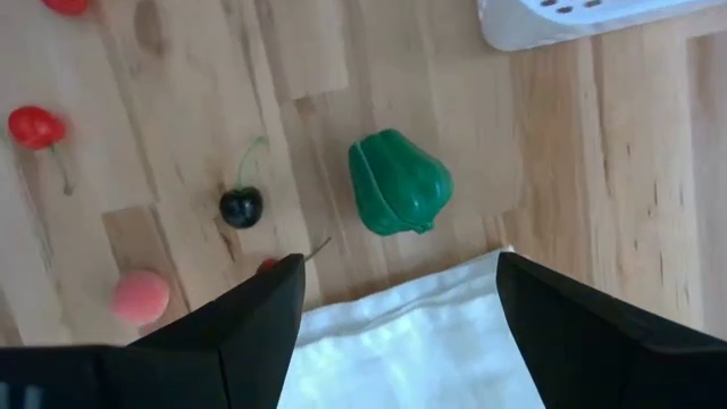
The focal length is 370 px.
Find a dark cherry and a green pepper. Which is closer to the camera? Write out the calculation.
Dark cherry: pixel (241, 207), depth ≈ 20.8 cm
Green pepper: pixel (398, 183), depth ≈ 18.2 cm
Depths: 18.2 < 20.8
Closer to the camera: green pepper
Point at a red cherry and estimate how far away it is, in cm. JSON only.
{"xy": [34, 127], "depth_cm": 21.1}
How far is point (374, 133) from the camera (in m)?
0.20
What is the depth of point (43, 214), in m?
0.24
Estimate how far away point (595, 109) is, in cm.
20.1
